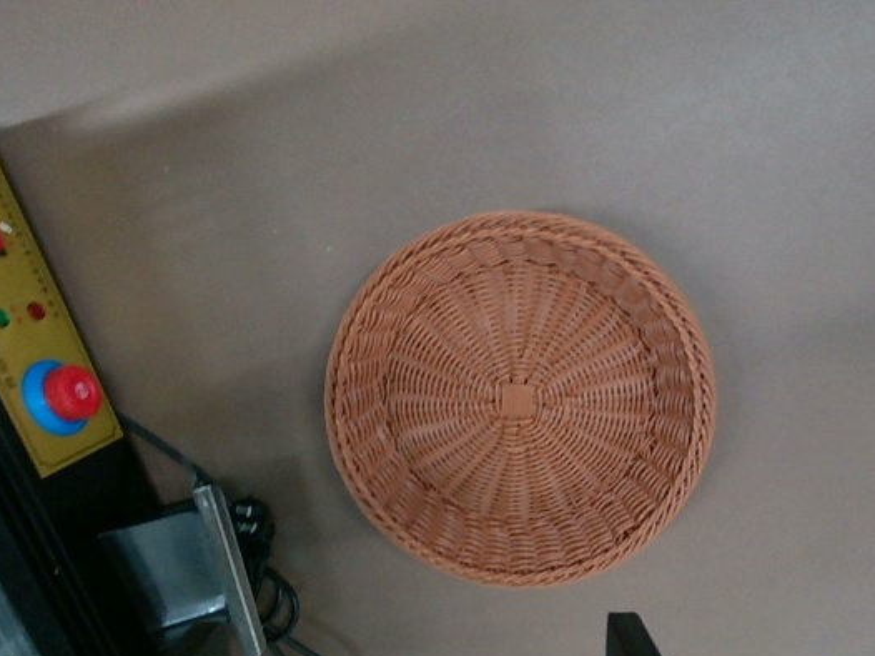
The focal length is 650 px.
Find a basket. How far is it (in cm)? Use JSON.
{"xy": [523, 395], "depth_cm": 52.6}
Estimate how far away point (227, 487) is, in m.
0.570
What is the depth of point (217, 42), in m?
0.473
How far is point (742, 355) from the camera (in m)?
0.519
